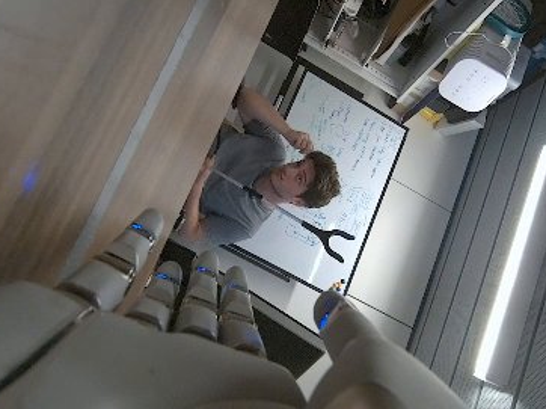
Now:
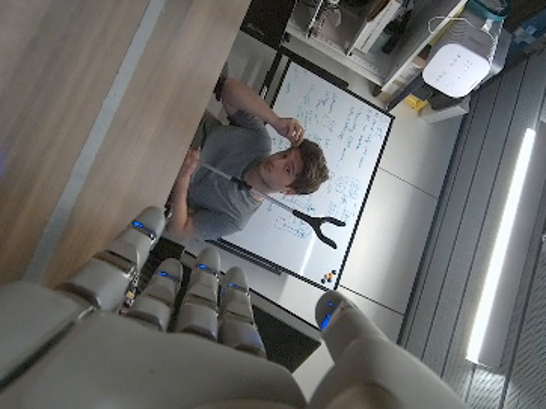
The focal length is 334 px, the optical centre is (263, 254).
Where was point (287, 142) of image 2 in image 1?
[299, 155]
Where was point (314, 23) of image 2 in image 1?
[332, 34]
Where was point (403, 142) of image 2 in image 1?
[417, 154]
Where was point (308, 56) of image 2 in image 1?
[325, 66]
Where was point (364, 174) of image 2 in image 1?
[376, 184]
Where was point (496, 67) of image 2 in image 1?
[514, 82]
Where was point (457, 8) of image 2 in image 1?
[476, 23]
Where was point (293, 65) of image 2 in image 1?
[309, 75]
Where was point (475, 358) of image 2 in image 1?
[483, 375]
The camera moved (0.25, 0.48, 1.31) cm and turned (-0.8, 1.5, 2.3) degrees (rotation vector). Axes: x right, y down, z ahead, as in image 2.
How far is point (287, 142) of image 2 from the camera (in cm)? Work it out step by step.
Match in image 1: (299, 155)
Lens distortion: small, but non-square pixels can throw off triangulation
Depth by eye ≈ 210.7 cm
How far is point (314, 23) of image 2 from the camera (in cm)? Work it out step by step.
Match in image 1: (332, 34)
Lens distortion: small, but non-square pixels can throw off triangulation
Depth by eye ≈ 217.1 cm
